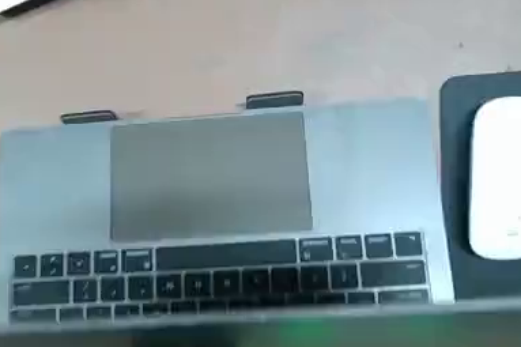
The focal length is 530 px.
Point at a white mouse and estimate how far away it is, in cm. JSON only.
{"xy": [517, 142], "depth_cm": 34.9}
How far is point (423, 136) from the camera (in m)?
0.347
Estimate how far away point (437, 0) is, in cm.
36.5
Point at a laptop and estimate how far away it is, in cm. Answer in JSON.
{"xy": [263, 210], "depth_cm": 35.1}
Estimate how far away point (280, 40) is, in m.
0.379
